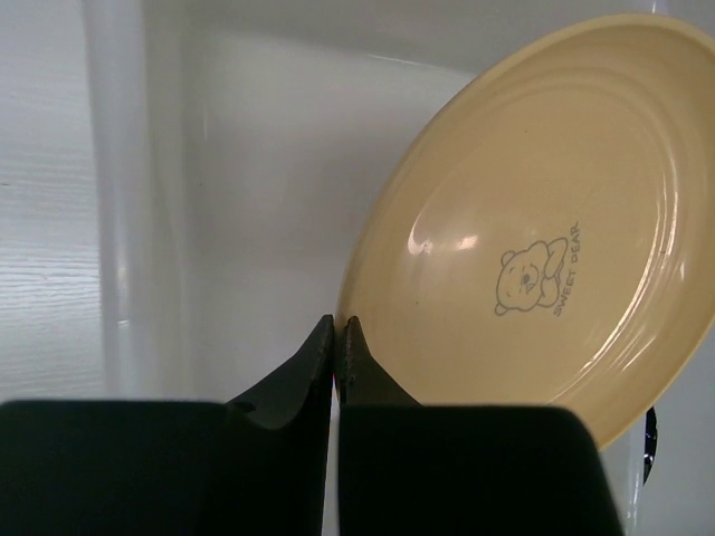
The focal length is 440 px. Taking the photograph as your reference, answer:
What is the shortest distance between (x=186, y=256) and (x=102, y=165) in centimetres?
7.1

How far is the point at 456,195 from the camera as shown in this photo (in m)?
0.15

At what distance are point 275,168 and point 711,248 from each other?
0.25 metres

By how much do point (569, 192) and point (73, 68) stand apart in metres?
0.27

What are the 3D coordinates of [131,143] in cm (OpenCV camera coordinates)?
(-13.7, -7.8, 26.4)

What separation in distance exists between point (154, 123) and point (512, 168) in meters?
0.22

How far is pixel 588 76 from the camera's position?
0.15 metres

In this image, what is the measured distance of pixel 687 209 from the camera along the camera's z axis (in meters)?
0.20

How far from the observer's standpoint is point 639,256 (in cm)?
19.7

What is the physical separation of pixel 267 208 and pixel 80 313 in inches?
5.14

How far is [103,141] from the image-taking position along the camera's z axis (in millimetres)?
258

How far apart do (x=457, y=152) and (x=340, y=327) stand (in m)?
0.07

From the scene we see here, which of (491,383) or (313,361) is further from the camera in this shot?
(491,383)

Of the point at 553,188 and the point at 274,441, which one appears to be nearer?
the point at 274,441

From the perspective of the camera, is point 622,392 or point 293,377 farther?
point 622,392

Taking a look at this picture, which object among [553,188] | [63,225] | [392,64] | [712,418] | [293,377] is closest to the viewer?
[293,377]

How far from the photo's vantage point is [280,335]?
311mm

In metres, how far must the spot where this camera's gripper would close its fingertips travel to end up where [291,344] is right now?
0.17

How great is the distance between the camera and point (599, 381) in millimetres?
214

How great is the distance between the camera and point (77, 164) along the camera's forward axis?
254 mm

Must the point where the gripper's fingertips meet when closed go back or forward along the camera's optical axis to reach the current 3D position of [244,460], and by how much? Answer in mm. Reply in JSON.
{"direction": "back", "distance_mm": 109}

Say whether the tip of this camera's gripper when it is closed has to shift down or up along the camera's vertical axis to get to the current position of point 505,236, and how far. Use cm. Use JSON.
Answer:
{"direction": "up", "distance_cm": 3.0}

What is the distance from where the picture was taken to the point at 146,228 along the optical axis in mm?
271

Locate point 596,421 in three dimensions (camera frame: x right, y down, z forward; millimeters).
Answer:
(118, 74, 214)

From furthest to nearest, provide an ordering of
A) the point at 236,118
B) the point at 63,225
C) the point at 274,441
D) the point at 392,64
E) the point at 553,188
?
the point at 392,64
the point at 236,118
the point at 63,225
the point at 553,188
the point at 274,441

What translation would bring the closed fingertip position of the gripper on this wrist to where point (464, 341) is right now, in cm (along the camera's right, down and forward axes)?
(4.9, 1.1, 2.6)

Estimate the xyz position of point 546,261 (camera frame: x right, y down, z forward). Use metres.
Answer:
(0.077, -0.004, 0.177)
